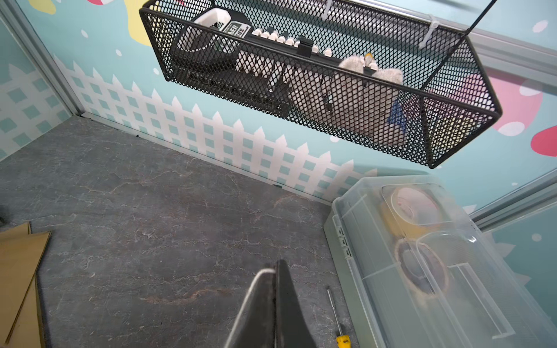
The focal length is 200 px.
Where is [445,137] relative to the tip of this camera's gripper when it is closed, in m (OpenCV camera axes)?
(0.185, -0.082, 0.116)

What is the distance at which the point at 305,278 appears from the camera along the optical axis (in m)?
0.45

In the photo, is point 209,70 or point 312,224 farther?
point 312,224

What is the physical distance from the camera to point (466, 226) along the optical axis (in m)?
0.35

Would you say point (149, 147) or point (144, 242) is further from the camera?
point (149, 147)

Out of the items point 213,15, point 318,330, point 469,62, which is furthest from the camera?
point 318,330

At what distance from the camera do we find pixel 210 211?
50.6 cm

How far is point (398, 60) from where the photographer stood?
11.89 inches

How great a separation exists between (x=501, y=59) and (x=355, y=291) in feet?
1.35

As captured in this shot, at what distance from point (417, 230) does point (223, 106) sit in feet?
1.55

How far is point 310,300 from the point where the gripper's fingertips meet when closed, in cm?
40.2

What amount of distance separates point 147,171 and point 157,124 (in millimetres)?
149

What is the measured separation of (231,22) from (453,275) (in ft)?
1.57

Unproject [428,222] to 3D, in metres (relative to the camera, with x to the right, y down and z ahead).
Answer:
(0.269, 0.089, 0.339)

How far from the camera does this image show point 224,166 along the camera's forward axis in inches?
24.55

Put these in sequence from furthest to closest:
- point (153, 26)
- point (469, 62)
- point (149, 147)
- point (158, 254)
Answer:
1. point (149, 147)
2. point (158, 254)
3. point (469, 62)
4. point (153, 26)

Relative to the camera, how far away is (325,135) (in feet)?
1.53

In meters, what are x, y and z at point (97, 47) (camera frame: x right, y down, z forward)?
(-0.436, -0.279, 0.479)

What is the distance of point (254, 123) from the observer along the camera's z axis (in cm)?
50.0

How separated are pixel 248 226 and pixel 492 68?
51.7cm

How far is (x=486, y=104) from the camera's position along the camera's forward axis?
0.20 meters

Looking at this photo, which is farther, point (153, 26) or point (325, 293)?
point (325, 293)

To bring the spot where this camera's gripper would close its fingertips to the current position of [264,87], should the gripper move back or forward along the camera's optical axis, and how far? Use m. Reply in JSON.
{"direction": "forward", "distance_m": 0.150}

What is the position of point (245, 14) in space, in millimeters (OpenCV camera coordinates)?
(-47, -234, 318)

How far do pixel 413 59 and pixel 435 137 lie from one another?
0.15 metres

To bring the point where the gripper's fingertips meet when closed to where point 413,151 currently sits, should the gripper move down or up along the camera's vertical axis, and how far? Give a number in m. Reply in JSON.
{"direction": "up", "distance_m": 0.070}

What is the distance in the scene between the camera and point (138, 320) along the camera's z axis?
0.36 metres
